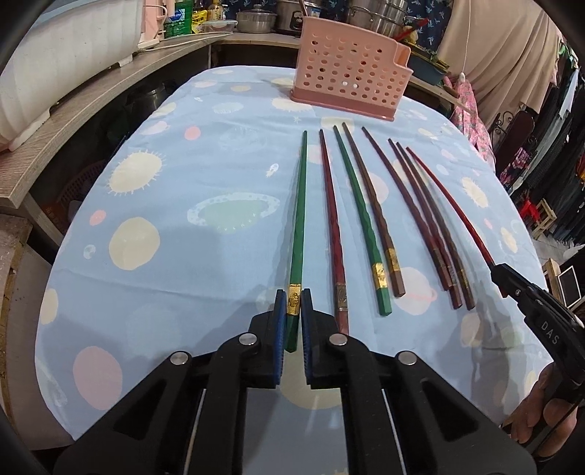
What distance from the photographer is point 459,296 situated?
6.04 inches

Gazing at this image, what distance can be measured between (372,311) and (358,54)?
33.1cm

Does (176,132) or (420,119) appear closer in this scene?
(176,132)

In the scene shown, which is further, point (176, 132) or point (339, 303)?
point (176, 132)

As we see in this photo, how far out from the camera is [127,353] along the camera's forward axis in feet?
0.331

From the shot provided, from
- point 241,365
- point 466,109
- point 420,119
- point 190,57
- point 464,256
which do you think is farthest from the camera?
point 466,109

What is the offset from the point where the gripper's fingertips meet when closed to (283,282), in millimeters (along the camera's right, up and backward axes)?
(-6, 4, -17)

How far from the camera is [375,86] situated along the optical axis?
0.915 feet

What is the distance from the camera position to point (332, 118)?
11.17 inches

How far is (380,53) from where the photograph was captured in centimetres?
22.8

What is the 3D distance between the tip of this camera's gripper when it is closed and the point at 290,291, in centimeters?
1.2

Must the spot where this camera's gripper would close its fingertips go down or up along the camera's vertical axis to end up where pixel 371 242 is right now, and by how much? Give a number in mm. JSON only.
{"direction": "up", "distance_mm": 31}

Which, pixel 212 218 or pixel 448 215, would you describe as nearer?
pixel 212 218

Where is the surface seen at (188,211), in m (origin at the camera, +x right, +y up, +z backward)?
(-0.084, 0.020, -0.167)

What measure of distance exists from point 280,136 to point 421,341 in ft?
0.806

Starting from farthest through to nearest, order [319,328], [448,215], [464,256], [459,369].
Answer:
1. [448,215]
2. [464,256]
3. [459,369]
4. [319,328]

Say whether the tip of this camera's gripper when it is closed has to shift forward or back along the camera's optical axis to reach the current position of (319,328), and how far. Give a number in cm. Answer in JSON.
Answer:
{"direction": "back", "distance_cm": 4.1}

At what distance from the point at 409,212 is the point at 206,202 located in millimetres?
191

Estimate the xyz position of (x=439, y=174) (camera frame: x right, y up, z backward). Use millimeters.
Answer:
(208, 89, -261)

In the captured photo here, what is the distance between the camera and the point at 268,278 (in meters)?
0.148

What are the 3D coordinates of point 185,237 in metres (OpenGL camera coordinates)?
(-0.080, 0.000, -0.154)

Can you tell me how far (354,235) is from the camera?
0.178 meters

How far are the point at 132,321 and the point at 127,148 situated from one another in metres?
0.207

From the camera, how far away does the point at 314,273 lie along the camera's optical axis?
155mm

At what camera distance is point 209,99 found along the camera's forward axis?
281 millimetres

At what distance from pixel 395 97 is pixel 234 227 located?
0.339 meters
